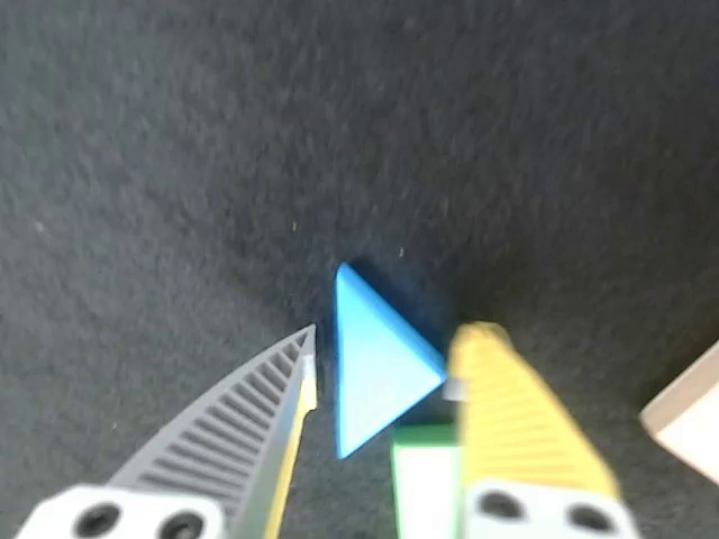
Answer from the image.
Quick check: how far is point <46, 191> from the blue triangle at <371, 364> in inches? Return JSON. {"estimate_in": 2.8}
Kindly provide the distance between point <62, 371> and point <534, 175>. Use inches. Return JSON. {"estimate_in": 4.2}
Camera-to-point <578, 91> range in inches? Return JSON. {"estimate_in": 3.2}
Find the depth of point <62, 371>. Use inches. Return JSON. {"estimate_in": 4.5}
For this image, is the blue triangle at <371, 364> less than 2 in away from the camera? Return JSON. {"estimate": false}
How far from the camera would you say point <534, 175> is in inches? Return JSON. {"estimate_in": 3.5}
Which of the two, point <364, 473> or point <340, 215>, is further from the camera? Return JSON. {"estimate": "point <364, 473>"}
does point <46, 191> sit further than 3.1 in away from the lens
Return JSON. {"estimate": true}
